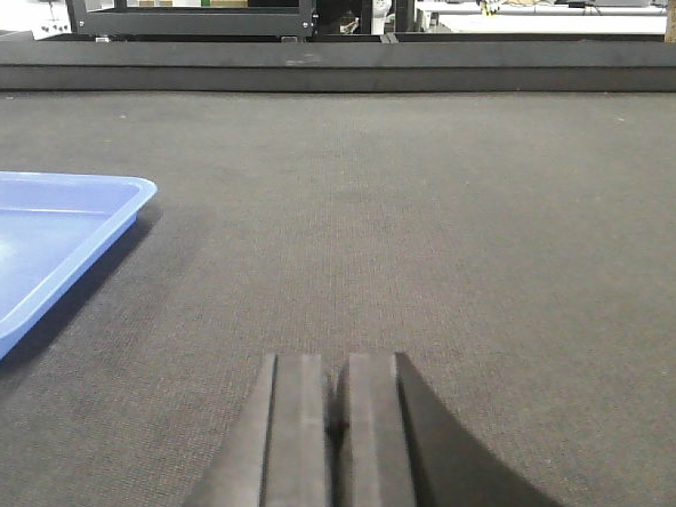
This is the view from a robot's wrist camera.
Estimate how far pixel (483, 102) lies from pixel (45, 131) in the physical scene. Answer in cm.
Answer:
Close to 63 cm.
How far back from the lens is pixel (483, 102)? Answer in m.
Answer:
About 0.89 m.
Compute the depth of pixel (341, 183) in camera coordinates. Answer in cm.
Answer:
Close to 58 cm.
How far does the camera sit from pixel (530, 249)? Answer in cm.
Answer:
Somewhere near 45 cm.
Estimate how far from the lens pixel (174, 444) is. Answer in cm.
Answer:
Its depth is about 28 cm.
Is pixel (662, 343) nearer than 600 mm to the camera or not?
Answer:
Yes
